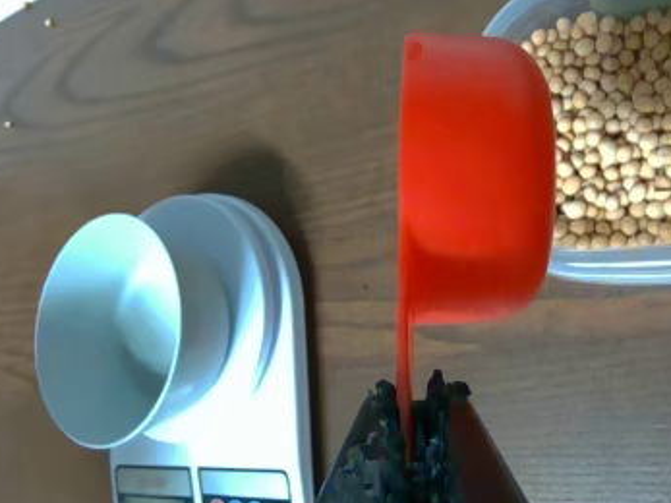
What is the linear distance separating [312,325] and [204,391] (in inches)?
2.67

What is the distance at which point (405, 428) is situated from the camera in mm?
87

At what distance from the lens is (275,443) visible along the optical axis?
344 mm

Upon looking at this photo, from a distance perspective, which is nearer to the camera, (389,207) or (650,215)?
(650,215)

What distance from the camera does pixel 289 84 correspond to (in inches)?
15.68

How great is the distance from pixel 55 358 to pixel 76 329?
20 millimetres

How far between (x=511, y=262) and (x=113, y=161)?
45.0 centimetres

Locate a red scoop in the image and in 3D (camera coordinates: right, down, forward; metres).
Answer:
(476,175), at (0.021, -0.011, 0.092)

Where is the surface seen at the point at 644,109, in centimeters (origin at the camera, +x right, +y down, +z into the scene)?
(11.6, -5.3, 22.3)

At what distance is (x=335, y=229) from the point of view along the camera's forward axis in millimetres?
364

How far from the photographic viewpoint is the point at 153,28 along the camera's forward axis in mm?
487

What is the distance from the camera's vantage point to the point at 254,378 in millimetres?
345

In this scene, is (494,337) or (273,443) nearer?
(494,337)

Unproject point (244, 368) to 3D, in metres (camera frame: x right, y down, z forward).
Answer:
(-0.047, 0.062, 0.344)

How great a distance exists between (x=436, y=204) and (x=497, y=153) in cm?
1.2

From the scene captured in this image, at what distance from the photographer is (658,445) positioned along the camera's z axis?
25.4 centimetres

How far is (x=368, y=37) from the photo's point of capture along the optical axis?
14.44 inches

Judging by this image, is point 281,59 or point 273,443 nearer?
point 273,443
